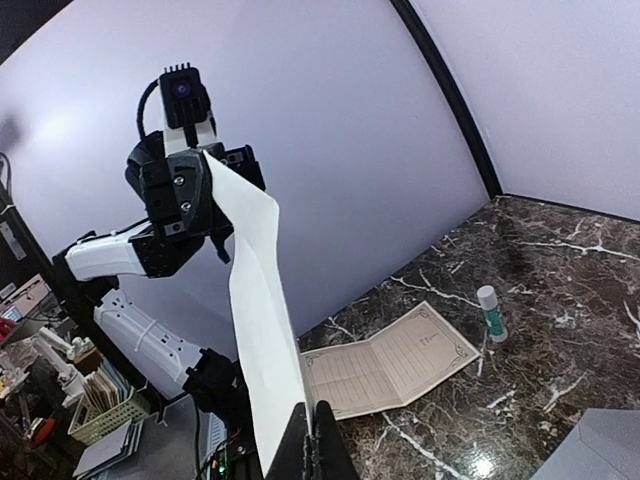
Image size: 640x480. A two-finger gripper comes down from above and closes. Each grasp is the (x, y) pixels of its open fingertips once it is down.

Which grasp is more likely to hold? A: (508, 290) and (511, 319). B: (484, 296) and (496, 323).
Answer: B

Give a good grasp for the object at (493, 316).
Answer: [[476, 314], [505, 303]]

